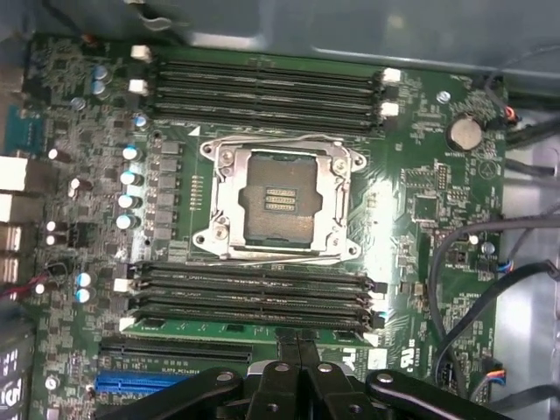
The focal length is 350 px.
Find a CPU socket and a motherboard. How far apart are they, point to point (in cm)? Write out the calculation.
CPU socket: at (281, 190), depth ≈ 21.4 cm
Motherboard: at (246, 200), depth ≈ 21.2 cm
Difference across the image ≈ 2.2 cm
Depth difference = 21.4 − 21.2 = 0.2 cm
Straight-line distance = √(difference across the image² + depth difference²) = √(2.2² + 0.2²) = 2.2 cm
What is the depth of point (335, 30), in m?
0.192
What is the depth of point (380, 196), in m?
0.219
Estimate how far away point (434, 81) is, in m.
0.223
